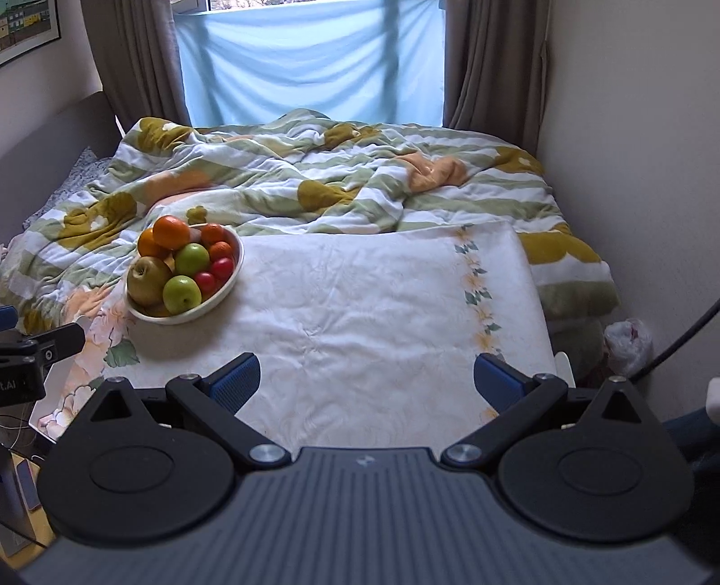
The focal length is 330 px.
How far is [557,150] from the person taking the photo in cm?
108.2

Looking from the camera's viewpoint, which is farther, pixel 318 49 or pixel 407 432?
pixel 318 49

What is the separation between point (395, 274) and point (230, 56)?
151.8 centimetres

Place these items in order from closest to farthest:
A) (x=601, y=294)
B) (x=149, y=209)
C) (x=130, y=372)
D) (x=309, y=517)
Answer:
(x=309, y=517) → (x=130, y=372) → (x=601, y=294) → (x=149, y=209)

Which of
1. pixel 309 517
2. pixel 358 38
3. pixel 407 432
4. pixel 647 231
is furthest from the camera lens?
pixel 358 38

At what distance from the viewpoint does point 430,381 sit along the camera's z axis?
34.2 centimetres

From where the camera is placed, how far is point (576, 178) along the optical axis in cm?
97.0

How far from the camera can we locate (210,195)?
874 millimetres

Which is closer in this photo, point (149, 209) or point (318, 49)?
point (149, 209)

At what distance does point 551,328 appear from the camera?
0.576 meters

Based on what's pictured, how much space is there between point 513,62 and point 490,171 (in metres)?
0.607

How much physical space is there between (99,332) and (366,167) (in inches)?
33.77

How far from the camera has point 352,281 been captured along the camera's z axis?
0.447 meters

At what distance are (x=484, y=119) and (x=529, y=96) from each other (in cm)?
24.5

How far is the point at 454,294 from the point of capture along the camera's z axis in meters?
0.427

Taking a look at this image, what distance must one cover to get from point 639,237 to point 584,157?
1.264ft

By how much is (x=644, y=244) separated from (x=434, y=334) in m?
0.707

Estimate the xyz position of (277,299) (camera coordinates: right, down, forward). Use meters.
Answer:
(-0.112, 0.030, 0.426)

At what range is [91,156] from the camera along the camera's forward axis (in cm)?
110.6

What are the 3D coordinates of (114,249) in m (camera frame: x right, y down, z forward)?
(-0.764, -0.084, 0.816)

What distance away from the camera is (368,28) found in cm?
120.0

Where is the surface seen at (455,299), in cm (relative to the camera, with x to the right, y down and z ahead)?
(11.8, 2.9, 42.0)

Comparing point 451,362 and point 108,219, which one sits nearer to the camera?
point 451,362
